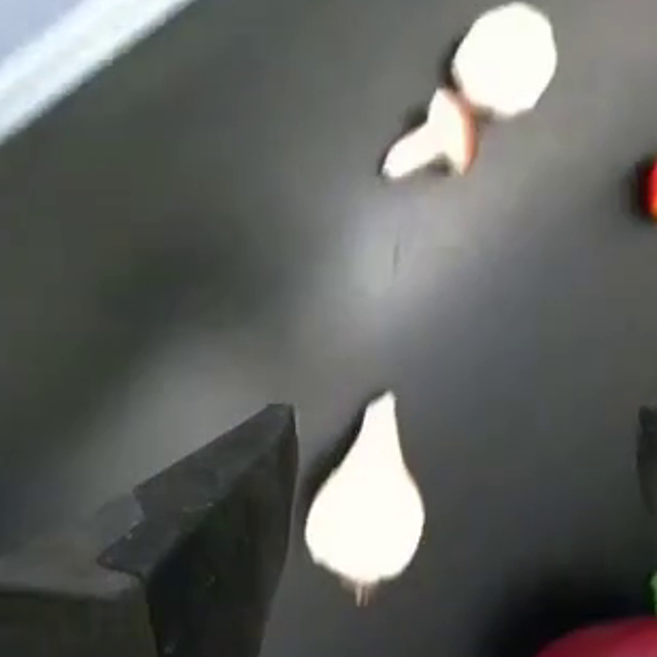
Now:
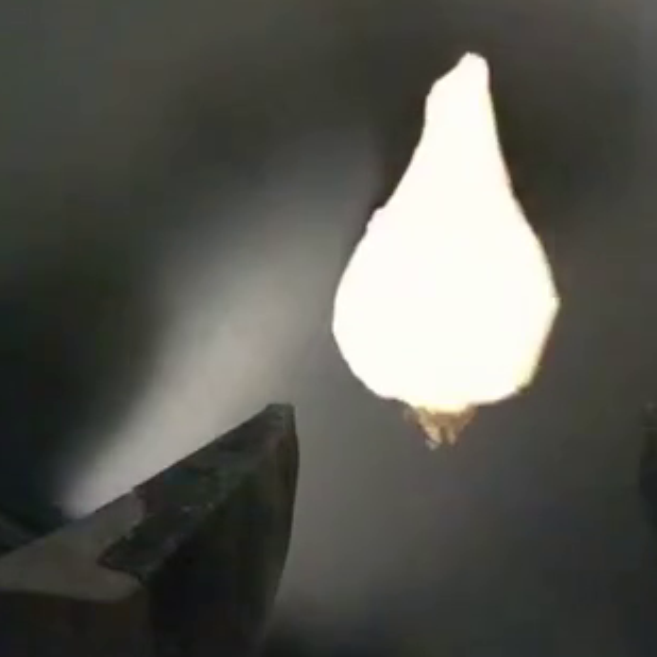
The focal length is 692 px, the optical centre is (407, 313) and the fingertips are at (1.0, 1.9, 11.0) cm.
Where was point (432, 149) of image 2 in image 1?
[366, 438]
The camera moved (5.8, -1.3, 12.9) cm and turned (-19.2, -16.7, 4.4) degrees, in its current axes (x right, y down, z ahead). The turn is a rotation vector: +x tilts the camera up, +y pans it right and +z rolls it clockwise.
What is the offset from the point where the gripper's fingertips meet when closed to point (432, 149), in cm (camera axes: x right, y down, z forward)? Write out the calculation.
In image 1: (366, 438)
Lens distortion: small
With the camera's turn undone = (366, 438) rotated by (19.2, 16.7, -4.4) degrees = (573, 197)
Parallax in x = 573 - 432 = 141 px
Pixels from centre = 573 - 407 = 166 px
Depth = (focal length * move right - pixels from centre * move ahead) / parallax = (692 * 5.8 - 166 * 12.9) / 141 = (4013.6 - 2141.4) / 141 = 1872.2 / 141 = 13.3 cm
Right of the camera = (x - centre x) * depth / focal length = (432 - 407) * 13.3 / 692 = 0.5 cm
Down from the camera = (y - centre y) * depth / focal length = (149 - 313) * 13.3 / 692 = -3.2 cm
Offset = (right, down, depth) - fingertips = (0.5, -3.2, 13.3) - (1.0, 1.9, 11.0) = (-0.5, -5.1, 2.3) cm
If I closed now, would that point be between the fingertips? no
